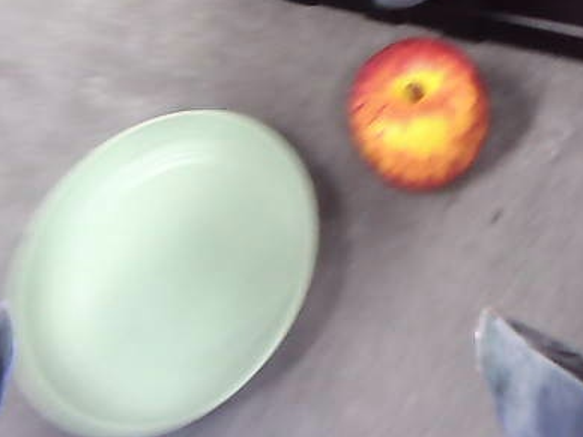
Someone wants to drag the apple to the green plate at (164,263). Do they drag it right or left in the picture?
1: right 2: left
2
To get to the apple, what vertical direction in the photo does the green plate at (164,263) need to move in?
1: up 2: down
1
